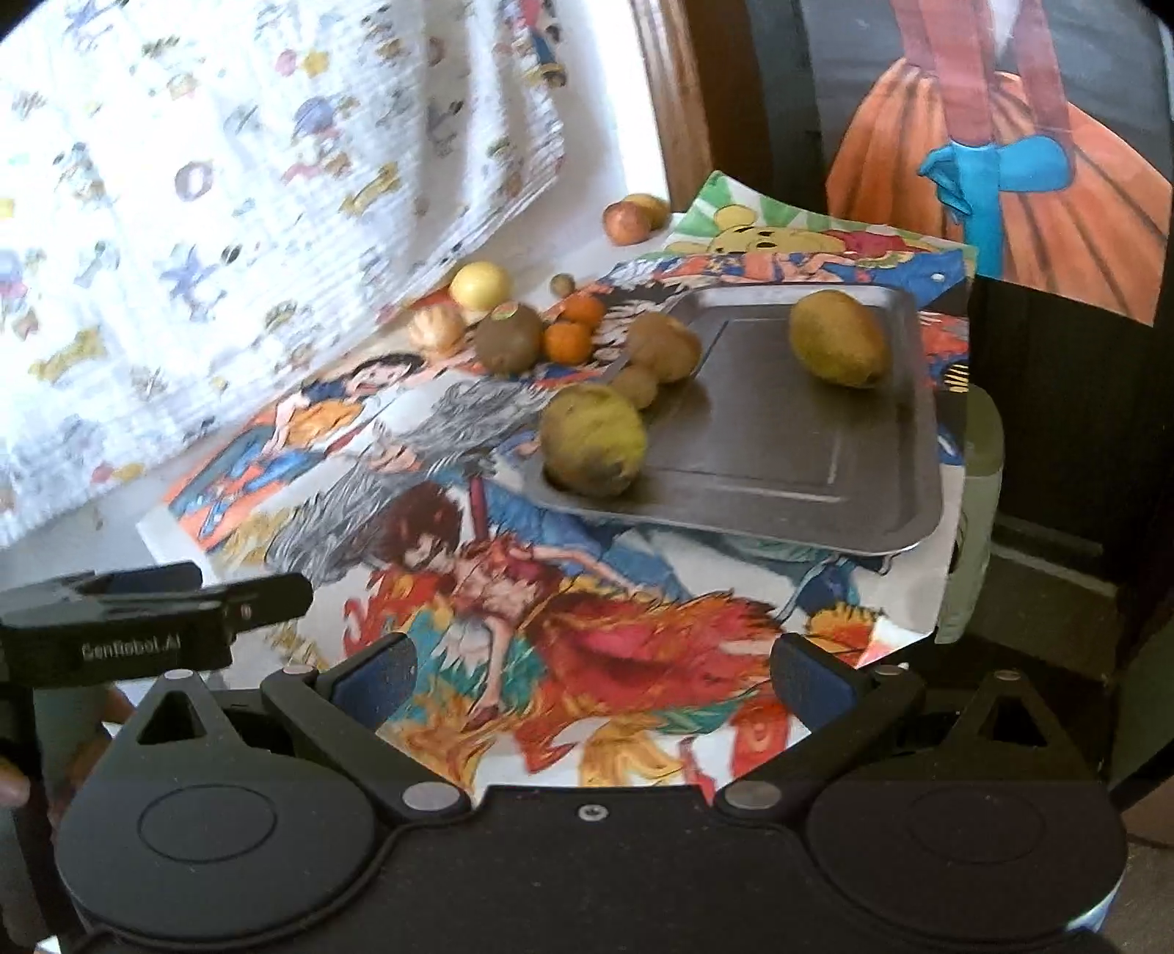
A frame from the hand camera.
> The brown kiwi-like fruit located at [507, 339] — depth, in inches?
The depth is 15.1 inches.
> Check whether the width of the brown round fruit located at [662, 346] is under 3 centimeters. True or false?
False
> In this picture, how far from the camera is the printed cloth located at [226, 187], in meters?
The printed cloth located at [226, 187] sits about 0.313 meters away.
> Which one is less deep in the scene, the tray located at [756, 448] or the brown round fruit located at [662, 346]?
It's the tray.
